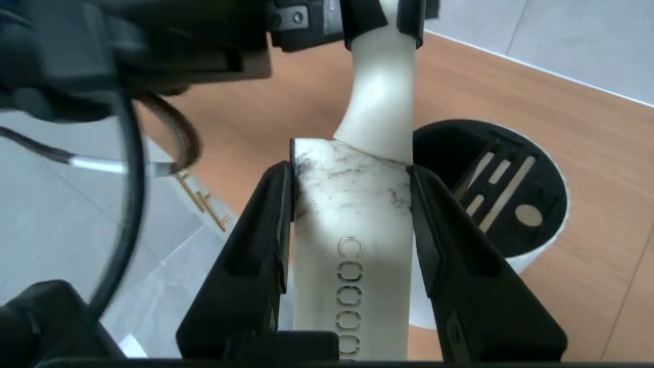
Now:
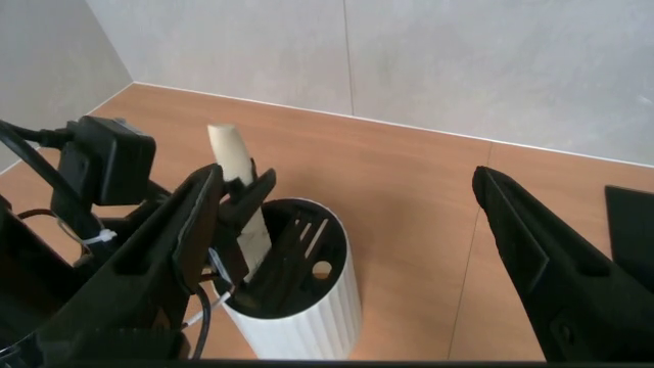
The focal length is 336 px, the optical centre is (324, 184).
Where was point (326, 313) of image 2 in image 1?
[518, 265]
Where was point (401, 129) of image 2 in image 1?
[565, 80]
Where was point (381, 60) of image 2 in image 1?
out of view
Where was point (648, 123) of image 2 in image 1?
out of view
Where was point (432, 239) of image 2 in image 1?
[592, 217]
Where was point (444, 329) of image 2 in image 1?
[597, 321]
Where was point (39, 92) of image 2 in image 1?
out of view
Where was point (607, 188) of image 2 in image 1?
out of view
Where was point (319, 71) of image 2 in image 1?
out of view
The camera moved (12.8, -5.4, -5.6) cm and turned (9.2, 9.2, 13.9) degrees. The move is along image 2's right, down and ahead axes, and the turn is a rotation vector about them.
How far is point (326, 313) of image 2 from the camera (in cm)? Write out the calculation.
In image 1: (518, 265)
Lens distortion: small
Corrected for the turn = (518, 265) rotated by (-9.2, -9.2, -13.9) degrees = (477, 273)
Parallax in x = 477 - 326 = 151 px
Pixels from centre = 477 - 324 = 153 px
Depth = (focal length * move right - pixels from centre * move ahead) / parallax = (336 * 12.8 - 153 * (-5.6)) / 151 = (4300.8 - (-856.8)) / 151 = 5157.6 / 151 = 34.2 cm
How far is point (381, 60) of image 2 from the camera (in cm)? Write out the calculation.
In image 1: out of view, so can't triangulate
Depth by eye ~ 69.7 cm
